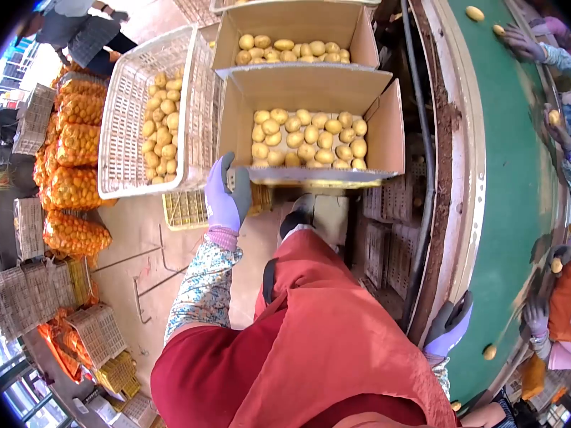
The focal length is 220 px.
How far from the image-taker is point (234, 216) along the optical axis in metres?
0.340

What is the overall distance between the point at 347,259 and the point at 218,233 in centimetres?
113.7

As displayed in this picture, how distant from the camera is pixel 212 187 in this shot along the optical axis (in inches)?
13.59

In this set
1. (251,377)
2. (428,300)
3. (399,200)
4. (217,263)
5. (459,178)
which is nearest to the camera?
(251,377)

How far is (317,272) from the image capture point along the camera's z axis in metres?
0.433

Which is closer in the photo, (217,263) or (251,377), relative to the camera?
(251,377)

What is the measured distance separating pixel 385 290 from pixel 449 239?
0.724 metres

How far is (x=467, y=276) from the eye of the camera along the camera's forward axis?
11.61 inches

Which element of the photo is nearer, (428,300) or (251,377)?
(251,377)

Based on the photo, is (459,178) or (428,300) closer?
(459,178)

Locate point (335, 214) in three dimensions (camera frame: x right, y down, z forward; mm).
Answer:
(282, -1, 1221)

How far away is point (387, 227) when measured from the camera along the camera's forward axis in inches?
41.36

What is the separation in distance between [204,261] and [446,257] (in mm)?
500

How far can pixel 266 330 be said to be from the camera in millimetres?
222

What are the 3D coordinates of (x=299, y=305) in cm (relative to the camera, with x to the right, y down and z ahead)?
(1.7, 11.3, 25.6)

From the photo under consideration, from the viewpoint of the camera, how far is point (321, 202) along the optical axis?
1.271 metres

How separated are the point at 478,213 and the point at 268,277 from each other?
0.471 meters

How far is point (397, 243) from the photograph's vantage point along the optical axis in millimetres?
937

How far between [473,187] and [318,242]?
49.8 centimetres

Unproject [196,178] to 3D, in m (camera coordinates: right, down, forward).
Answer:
(-0.249, -0.102, 0.573)

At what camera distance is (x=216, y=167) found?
0.353 meters

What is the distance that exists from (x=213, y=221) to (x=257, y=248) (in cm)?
103.4

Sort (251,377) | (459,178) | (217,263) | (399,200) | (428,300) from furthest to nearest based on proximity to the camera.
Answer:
1. (399,200)
2. (428,300)
3. (459,178)
4. (217,263)
5. (251,377)
